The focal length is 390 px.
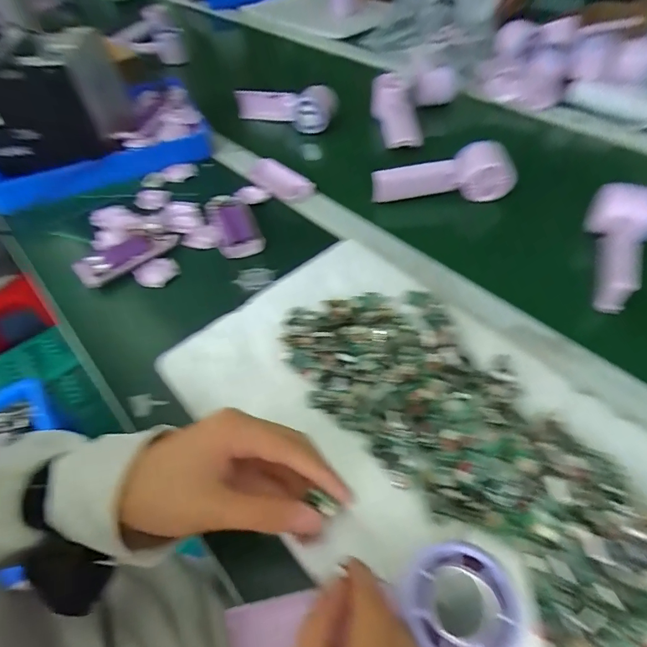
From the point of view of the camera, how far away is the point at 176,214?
498mm

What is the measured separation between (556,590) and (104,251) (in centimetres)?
51.0

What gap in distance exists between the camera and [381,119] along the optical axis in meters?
0.623

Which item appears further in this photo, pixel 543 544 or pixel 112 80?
pixel 112 80

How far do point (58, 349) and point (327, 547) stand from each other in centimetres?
78.1

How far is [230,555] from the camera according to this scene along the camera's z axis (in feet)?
0.988

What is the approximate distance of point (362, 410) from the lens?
0.301m

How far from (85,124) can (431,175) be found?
0.461m

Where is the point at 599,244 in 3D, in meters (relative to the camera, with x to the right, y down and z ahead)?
(0.305, -0.088, 0.435)

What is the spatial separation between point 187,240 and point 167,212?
0.206 feet

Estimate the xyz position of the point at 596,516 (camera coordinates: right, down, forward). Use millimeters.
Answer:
(160, 113, 230)

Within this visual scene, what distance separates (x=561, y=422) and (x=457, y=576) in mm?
155

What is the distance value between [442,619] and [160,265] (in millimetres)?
404

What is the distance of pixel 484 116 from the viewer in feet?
2.155

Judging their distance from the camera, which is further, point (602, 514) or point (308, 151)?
point (308, 151)

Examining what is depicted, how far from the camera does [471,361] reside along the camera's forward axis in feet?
1.100

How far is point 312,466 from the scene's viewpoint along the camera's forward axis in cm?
24.2

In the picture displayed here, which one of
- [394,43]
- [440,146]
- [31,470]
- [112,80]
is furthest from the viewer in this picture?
[394,43]

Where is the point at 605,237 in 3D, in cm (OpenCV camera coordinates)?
(30.7, -9.4, 42.7)

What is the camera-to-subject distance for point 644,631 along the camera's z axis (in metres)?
0.207

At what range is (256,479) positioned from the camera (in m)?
0.269

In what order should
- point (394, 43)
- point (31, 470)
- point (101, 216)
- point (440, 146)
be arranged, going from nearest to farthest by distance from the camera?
point (31, 470)
point (101, 216)
point (440, 146)
point (394, 43)

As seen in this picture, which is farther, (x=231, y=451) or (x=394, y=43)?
(x=394, y=43)
